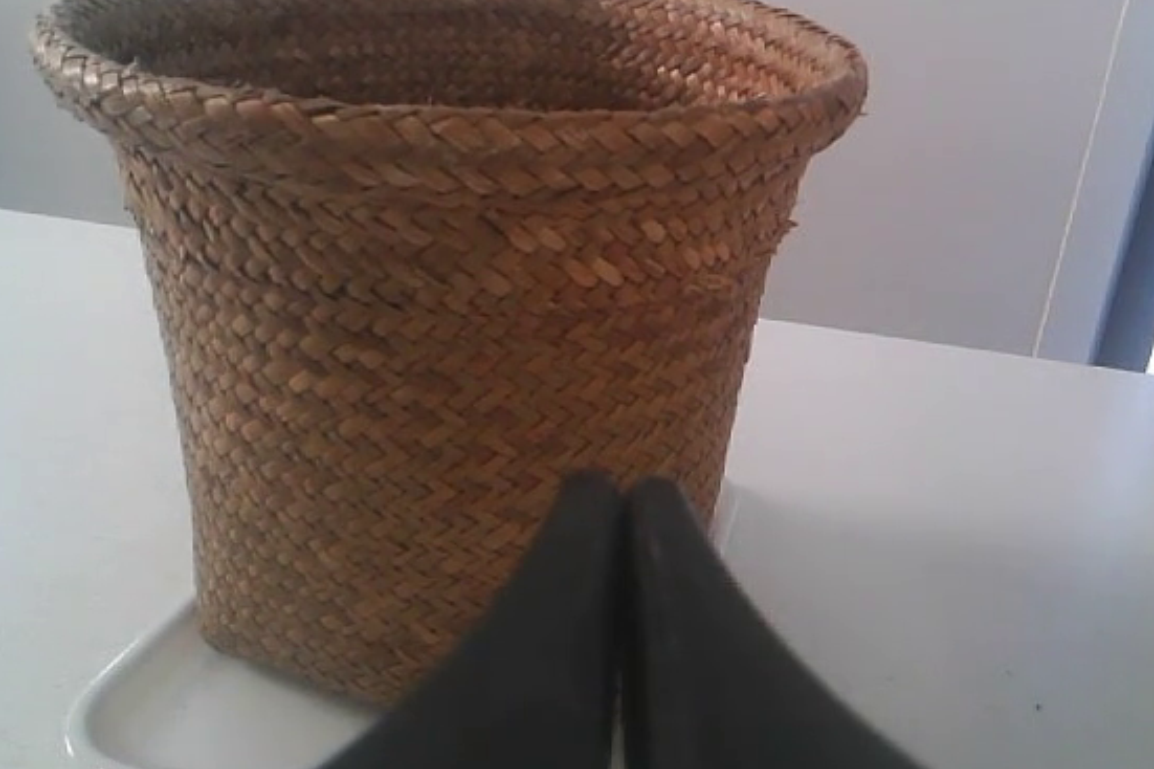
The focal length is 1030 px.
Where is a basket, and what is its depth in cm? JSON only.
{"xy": [463, 214], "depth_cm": 24.6}
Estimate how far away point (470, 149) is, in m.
0.226
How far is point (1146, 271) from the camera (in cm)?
98.3
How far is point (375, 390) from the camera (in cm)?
28.1
